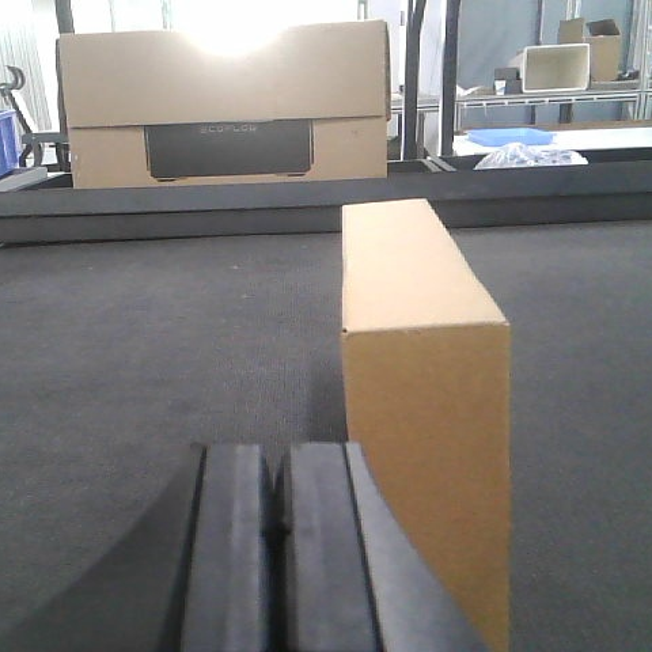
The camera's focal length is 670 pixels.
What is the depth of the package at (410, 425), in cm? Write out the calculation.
Real size ≈ 4.9 cm
Endpoints: (349, 426), (509, 425)
Apparent size = √((509 - 349)² + (426 - 425)²) = 160 px
Depth = focal length · real size / apparent size = 670 · 4.9 / 160 = 20.5 cm
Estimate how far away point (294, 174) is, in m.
0.987
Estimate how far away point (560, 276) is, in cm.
73.4
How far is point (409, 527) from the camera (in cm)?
23.5
